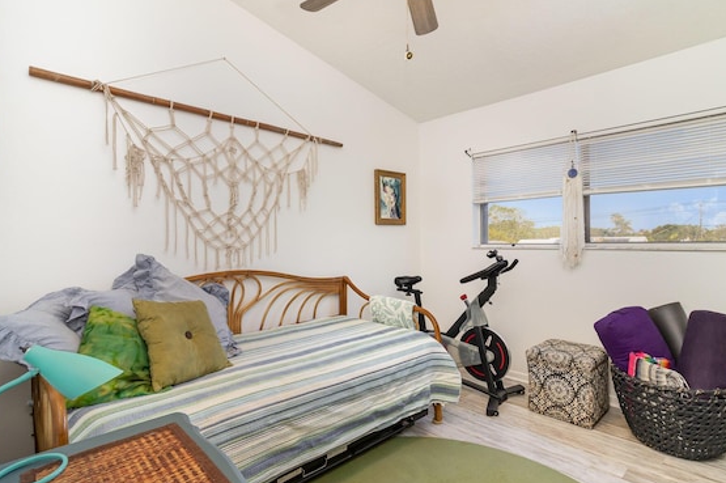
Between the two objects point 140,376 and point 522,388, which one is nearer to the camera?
point 140,376

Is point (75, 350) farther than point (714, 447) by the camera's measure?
No

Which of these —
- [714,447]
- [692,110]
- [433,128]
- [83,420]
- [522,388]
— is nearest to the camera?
[83,420]

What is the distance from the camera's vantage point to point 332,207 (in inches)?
127

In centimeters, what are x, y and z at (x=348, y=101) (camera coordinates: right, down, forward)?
(-12, -121, 336)

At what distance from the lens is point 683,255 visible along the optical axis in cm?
249

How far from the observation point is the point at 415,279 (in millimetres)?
3350

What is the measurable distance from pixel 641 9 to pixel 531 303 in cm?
207

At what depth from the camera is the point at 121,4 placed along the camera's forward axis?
2.19 metres

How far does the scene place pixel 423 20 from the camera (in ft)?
6.31

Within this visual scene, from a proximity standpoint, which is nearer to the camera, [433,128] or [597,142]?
[597,142]

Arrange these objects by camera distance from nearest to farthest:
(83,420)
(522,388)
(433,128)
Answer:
1. (83,420)
2. (522,388)
3. (433,128)

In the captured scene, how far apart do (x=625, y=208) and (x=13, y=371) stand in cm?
378

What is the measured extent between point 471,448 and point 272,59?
293cm

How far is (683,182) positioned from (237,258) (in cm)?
301

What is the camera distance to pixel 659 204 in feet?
8.71

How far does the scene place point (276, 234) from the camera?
2861mm

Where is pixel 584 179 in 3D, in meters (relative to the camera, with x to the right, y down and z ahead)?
(1.68, -0.47, 2.93)

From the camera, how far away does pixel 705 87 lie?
7.86 feet

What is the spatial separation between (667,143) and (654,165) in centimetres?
15

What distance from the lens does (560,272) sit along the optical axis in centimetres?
301

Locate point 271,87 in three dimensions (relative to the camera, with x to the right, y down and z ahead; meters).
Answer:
(-0.68, -1.14, 2.86)

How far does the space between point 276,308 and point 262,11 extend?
6.96 ft
